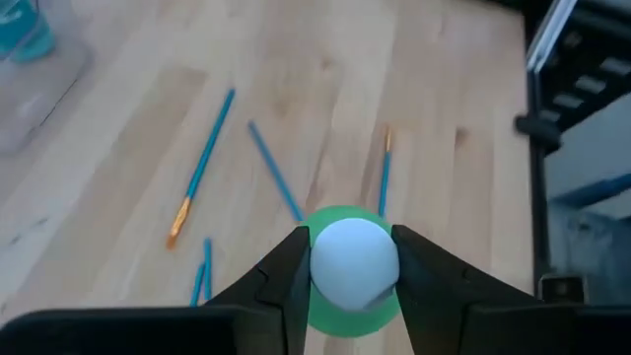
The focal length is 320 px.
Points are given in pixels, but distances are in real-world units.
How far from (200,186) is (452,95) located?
0.311 meters

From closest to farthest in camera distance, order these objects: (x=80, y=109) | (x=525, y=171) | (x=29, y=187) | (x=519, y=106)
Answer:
(x=29, y=187) → (x=80, y=109) → (x=525, y=171) → (x=519, y=106)

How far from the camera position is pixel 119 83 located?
0.321 metres

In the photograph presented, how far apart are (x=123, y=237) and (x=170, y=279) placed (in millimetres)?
54

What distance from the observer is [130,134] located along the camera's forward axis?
0.302 m

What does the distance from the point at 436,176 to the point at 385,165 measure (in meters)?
0.057

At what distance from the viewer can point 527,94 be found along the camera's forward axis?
16.41 inches

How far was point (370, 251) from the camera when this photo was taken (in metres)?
0.096

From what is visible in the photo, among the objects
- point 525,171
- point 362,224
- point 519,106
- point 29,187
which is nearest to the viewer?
point 362,224

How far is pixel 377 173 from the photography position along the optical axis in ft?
1.080

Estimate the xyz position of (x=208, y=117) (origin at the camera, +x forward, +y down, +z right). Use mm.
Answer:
(323, -64, -111)

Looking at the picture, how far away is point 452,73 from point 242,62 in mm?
262

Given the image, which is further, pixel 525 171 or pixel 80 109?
pixel 525 171

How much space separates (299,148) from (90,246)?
20.0cm

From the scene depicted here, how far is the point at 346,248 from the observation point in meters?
0.096

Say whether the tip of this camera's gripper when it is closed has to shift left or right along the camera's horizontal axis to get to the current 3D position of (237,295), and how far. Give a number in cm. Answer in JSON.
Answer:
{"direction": "left", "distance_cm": 2.6}

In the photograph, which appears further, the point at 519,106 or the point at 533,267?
the point at 519,106

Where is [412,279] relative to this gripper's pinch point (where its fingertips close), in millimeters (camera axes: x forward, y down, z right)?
(-26, 7, 15)

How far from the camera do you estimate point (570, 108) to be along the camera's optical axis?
0.596m

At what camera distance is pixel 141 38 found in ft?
1.142

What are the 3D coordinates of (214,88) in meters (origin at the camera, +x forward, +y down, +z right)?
(0.338, -0.098, -0.110)

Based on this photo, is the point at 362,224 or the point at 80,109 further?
the point at 80,109

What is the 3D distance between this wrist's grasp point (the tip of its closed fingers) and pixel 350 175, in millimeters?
217

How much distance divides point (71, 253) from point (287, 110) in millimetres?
230

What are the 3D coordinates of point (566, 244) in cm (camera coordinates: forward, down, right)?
(52.8, 10.6, 41.5)

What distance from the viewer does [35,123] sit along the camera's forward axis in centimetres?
29.0

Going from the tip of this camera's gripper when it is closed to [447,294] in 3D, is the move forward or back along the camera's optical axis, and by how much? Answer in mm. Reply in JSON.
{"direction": "back", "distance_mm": 44}
